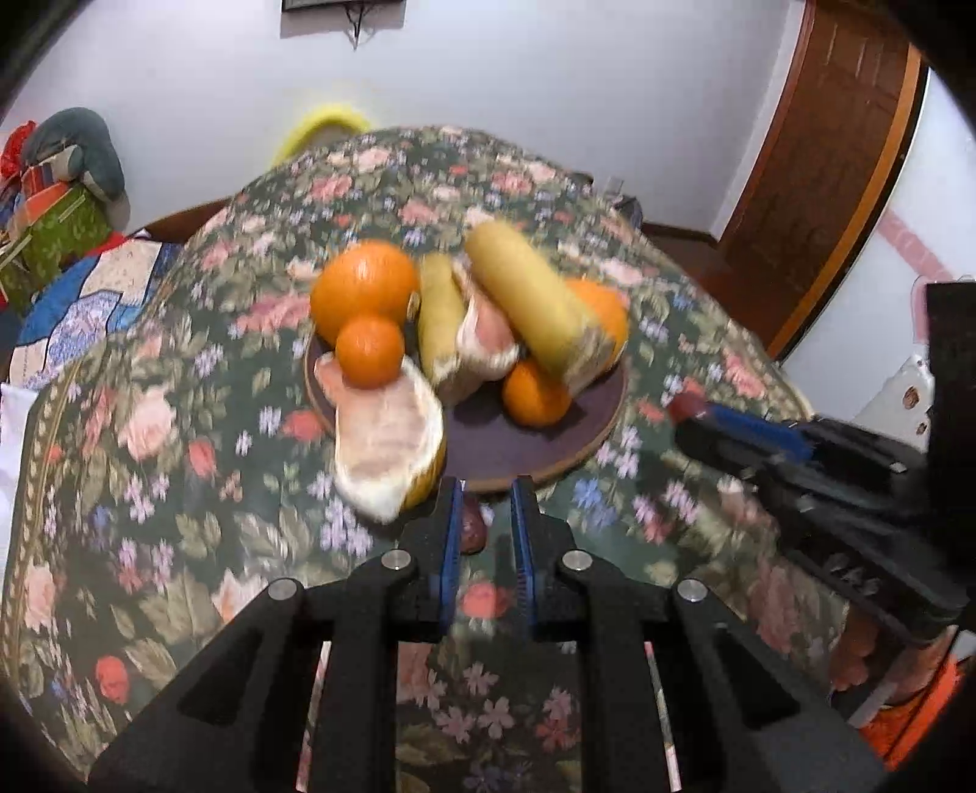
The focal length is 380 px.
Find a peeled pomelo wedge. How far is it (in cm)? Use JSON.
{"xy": [388, 461], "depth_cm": 14.2}
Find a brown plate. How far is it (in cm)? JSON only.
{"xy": [489, 450], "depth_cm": 18.9}
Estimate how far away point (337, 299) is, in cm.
17.9
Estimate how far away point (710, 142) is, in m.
1.37
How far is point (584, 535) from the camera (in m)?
0.17
